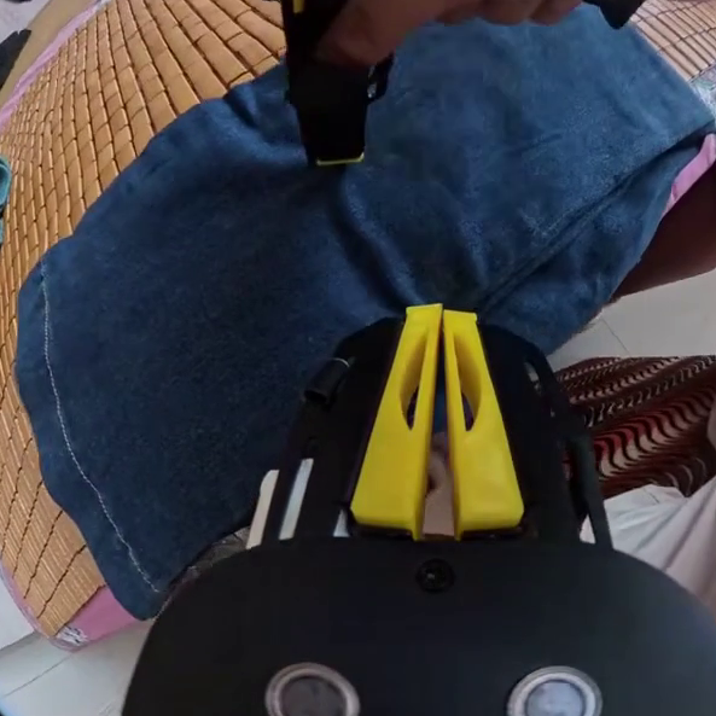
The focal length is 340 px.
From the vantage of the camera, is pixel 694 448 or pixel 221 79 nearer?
pixel 694 448

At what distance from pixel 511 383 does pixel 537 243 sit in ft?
0.384

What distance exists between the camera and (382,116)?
177 millimetres

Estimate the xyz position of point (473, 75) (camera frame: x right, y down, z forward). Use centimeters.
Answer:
(6.5, -18.3, 16.2)

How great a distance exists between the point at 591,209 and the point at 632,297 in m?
0.737

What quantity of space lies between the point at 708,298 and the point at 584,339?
485 mm

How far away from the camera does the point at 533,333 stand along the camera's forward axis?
16.8 cm

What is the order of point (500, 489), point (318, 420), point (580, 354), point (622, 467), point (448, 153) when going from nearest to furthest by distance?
point (500, 489), point (318, 420), point (448, 153), point (622, 467), point (580, 354)

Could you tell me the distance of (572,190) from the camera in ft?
0.511

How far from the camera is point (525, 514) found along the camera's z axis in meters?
0.060

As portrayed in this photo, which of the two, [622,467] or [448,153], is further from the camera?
[622,467]

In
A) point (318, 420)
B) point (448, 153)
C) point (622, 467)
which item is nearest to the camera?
point (318, 420)

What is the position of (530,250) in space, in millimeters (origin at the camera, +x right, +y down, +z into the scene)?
(92, -58, 161)

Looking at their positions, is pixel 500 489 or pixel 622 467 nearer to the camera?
pixel 500 489

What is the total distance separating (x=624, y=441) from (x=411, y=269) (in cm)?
26.3

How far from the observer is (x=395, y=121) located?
175 millimetres

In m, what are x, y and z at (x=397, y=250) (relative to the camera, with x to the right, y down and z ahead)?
(0.020, -0.057, 0.176)

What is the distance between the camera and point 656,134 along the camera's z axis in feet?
0.444

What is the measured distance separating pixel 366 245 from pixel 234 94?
0.155 metres

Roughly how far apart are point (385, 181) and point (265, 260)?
8.2 cm

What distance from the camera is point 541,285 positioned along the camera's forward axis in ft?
0.542

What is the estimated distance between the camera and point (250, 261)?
19.2cm

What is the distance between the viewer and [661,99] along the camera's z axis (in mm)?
134
